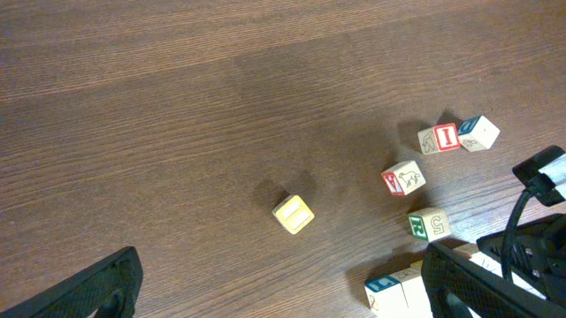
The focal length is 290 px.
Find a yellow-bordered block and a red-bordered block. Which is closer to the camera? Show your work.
Yellow-bordered block: at (294, 215), depth ≈ 29.2 cm
Red-bordered block: at (445, 131), depth ≈ 33.4 cm
Compare the depths: 29.2 < 33.4
Closer to the camera: yellow-bordered block
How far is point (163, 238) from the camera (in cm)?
29.7
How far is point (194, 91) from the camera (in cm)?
32.2
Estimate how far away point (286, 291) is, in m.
0.312
